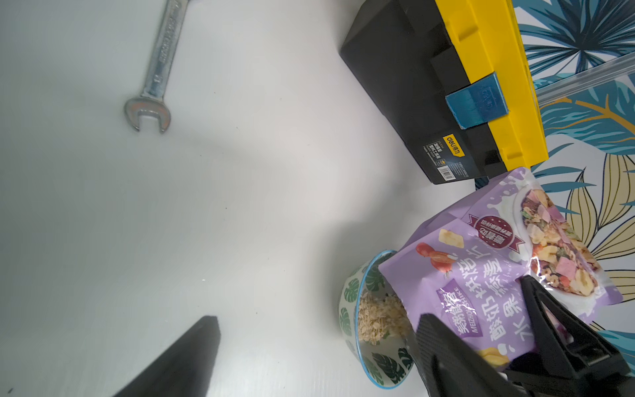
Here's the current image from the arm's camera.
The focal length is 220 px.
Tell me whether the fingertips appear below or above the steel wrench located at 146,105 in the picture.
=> Below.
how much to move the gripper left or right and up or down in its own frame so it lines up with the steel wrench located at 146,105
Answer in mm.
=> 122 mm left, then 71 mm up.
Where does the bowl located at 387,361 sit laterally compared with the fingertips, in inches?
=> 2.9 in right.
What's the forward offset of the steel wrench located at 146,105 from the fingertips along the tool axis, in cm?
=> 10.8 cm.
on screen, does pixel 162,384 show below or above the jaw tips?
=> Below.
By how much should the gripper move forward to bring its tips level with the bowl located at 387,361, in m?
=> 0.075 m.
